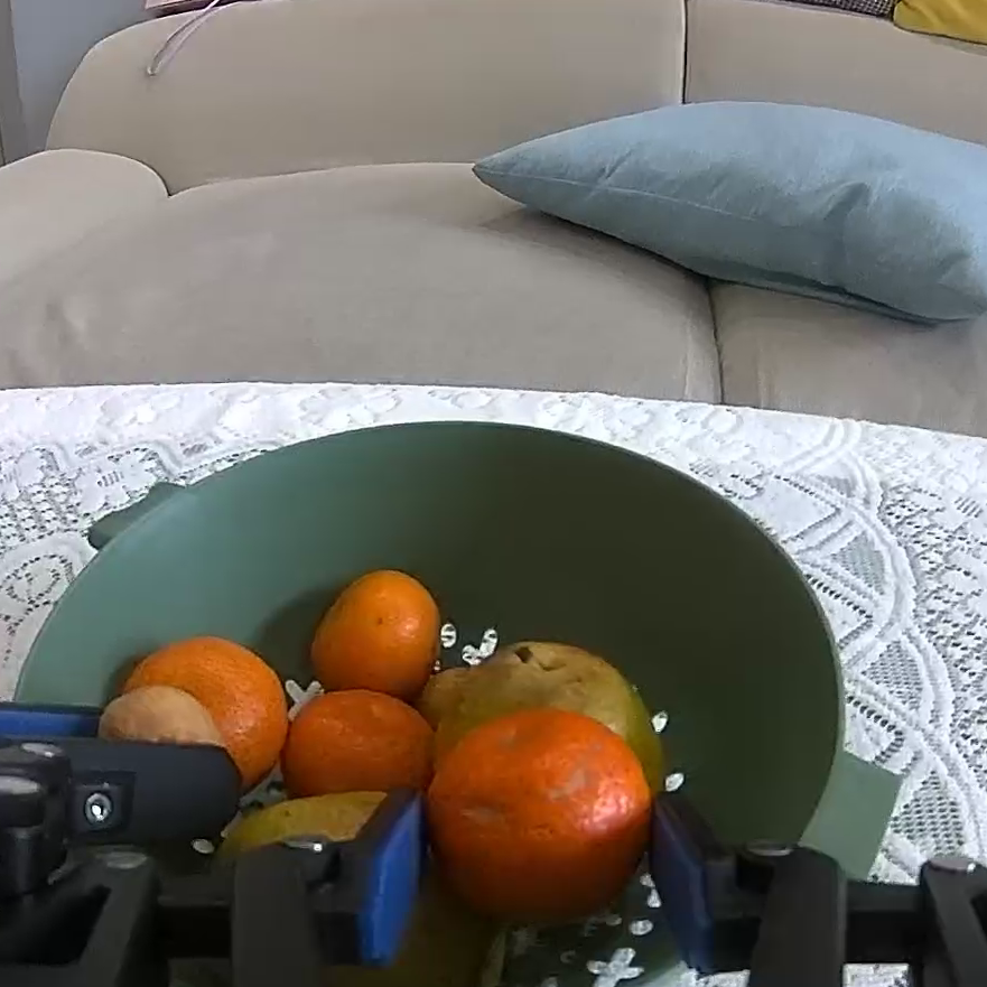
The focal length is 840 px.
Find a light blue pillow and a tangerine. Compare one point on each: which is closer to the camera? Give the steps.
Light blue pillow: pixel (804, 201), depth ≈ 53.6 cm
Tangerine: pixel (542, 797), depth ≈ 13.2 cm
Comparison: 13.2 < 53.6
Closer to the camera: tangerine
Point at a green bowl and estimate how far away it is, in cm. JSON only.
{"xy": [537, 534], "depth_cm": 27.1}
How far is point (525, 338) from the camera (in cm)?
53.9
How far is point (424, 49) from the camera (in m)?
0.967
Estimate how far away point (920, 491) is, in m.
0.395
